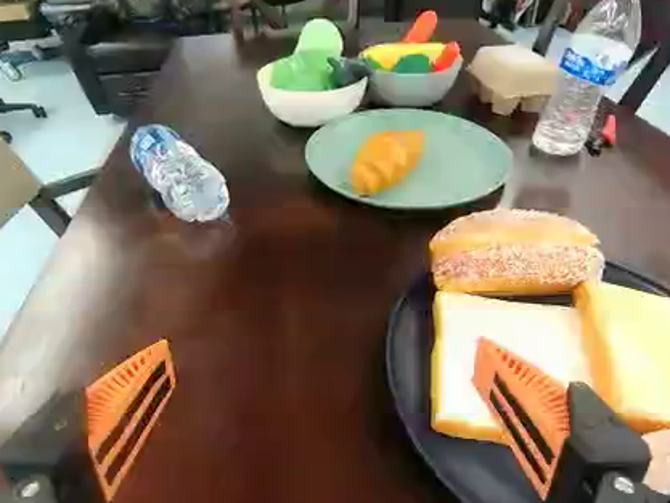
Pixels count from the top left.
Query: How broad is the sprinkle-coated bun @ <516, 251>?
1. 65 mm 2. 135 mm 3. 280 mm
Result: 1. 65 mm
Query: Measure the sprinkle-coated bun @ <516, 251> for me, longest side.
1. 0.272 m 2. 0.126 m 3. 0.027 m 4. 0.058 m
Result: 2. 0.126 m
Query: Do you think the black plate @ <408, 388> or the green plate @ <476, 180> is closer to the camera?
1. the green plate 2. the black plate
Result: 2. the black plate
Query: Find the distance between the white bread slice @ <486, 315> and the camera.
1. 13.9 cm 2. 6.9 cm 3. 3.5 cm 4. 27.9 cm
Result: 4. 27.9 cm
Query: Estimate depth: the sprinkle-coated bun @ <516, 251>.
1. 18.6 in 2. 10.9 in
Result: 2. 10.9 in
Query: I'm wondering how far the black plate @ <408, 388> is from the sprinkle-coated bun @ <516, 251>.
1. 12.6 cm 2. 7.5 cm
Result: 1. 12.6 cm
